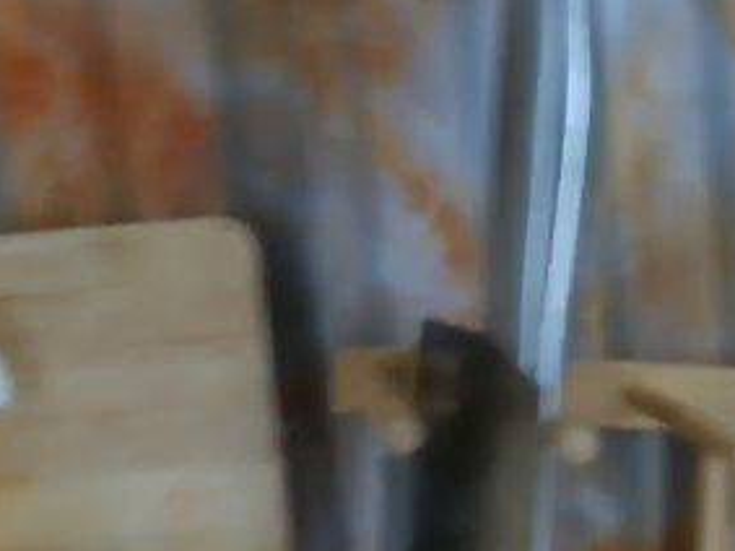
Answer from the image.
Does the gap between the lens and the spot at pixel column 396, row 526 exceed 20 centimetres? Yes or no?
Yes
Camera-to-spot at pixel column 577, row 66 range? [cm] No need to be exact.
Around 30 centimetres.
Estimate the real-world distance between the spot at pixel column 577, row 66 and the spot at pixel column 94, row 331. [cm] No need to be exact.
My estimate is 17 centimetres.
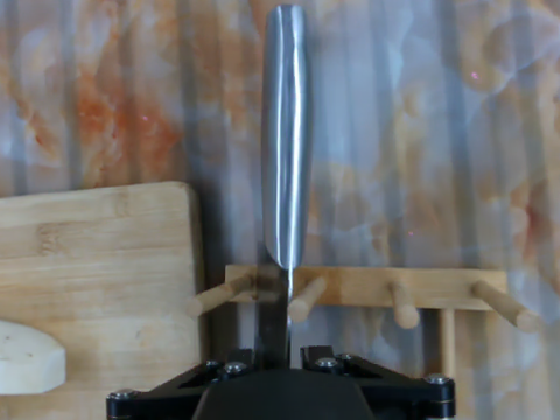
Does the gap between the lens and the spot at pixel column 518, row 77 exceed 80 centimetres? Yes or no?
No
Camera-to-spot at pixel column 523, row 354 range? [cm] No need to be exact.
Around 29 centimetres.
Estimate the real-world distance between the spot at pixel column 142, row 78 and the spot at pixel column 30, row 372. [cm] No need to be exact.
My estimate is 19 centimetres.
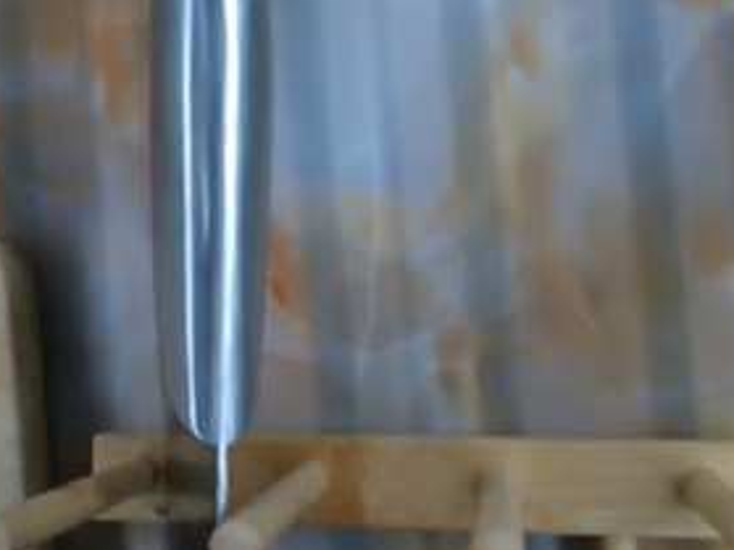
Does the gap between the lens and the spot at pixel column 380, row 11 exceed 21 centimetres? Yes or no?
Yes
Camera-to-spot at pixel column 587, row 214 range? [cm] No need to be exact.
Around 30 centimetres.
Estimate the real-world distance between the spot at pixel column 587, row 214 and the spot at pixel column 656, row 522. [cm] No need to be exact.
My estimate is 7 centimetres.
